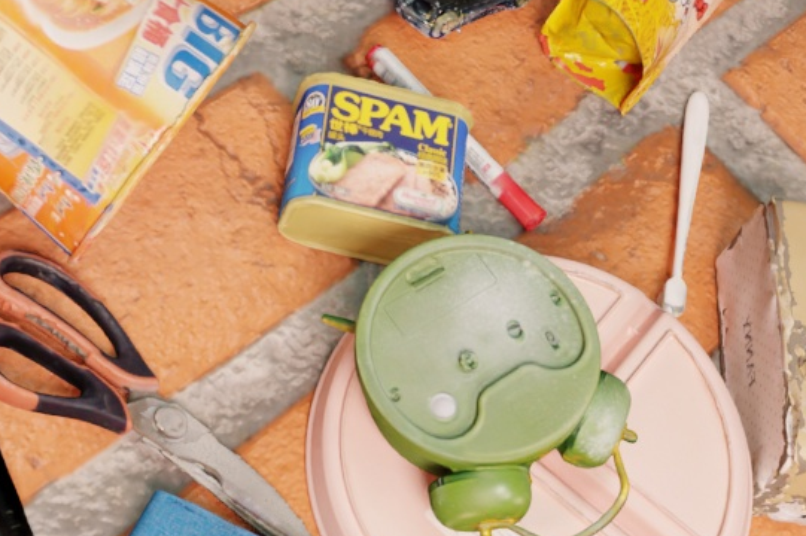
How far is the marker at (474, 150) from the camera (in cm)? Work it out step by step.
Opposite edges: (370, 48), (539, 224)
True span across the line of sight ≈ 14.4 cm
Span in the image = √((539 - 370)² + (224 - 48)²) = 244 px
Focal length ≈ 1370 px
Depth = focal length · true span / span in the image = 1370 · 14.4 / 244 = 80.9 cm
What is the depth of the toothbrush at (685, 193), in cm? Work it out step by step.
Opposite edges: (699, 90), (671, 315)
True span across the line of sight ≈ 13.9 cm
Span in the image = √((699 - 671)² + (315 - 90)²) = 227 px
Depth = focal length · true span / span in the image = 1370 · 13.9 / 227 = 83.9 cm
